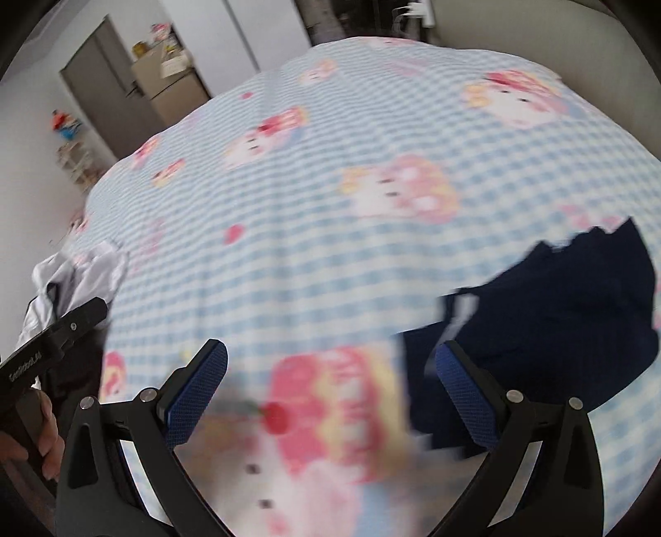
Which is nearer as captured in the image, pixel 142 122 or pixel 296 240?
pixel 296 240

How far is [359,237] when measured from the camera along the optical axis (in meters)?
0.274

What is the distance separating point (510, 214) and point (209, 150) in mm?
655

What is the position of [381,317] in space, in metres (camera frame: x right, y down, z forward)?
(0.047, 0.042, 0.220)

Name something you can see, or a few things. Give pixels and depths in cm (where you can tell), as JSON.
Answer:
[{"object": "folded navy garment", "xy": [554, 306]}, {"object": "checked bedsheet", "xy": [331, 214], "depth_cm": 30.5}]

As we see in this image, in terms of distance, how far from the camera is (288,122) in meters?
0.505

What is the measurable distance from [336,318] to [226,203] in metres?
0.290

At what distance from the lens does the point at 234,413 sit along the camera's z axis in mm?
204

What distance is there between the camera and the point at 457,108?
31.0 cm

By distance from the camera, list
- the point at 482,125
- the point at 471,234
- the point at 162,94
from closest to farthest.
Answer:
the point at 471,234 → the point at 482,125 → the point at 162,94

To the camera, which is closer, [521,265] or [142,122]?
[521,265]

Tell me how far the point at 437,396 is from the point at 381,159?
12.14 inches

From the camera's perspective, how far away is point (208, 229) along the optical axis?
14.68 inches

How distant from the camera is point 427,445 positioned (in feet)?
0.473

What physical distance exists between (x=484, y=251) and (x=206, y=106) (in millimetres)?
946

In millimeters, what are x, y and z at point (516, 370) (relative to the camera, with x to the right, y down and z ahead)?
(139, 74, 139)

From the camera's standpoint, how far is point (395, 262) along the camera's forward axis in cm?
24.5

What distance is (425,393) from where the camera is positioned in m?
0.170
